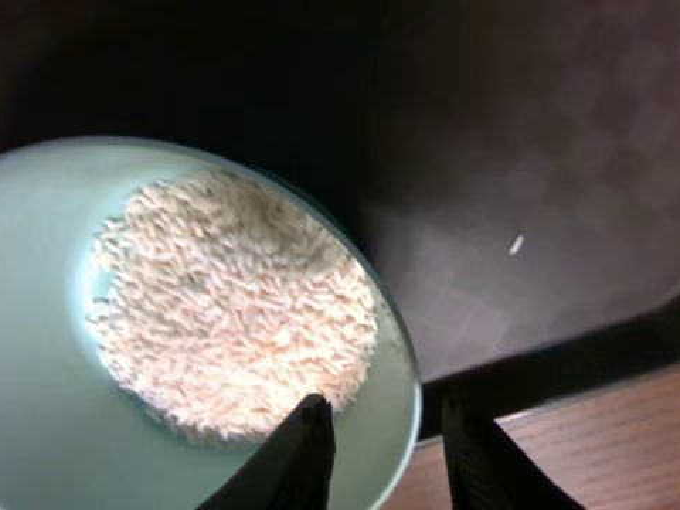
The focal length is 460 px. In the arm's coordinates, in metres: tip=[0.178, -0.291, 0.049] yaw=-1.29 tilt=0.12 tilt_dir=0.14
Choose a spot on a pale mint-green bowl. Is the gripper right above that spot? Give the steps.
Pale mint-green bowl: pixel (50, 444)
Spot straight below the gripper: (377, 322)
Offset right in the picture ≈ -0.093 m
Offset up in the picture ≈ -0.030 m
Picture right, in the arm's axes = (cos(yaw), sin(yaw)) = (cos(-1.29), sin(-1.29)) = (0.277, -0.961)
Picture up, in the arm's axes = (-sin(yaw), cos(yaw)) = (0.961, 0.277)
Move = offset right · picture right + offset up · picture up = -0.093 · (0.277, -0.961) + (-0.030) · (0.961, 0.277) = (-0.055, 0.081) m
New position = tip + move = (0.178, -0.291) + (-0.055, 0.081) = (0.123, -0.210) m
Length of the move = √((-0.055)² + 0.081²) = 0.098 m
Lined up (within 0.02 m)? 0.098 ≥ 0.02, so no
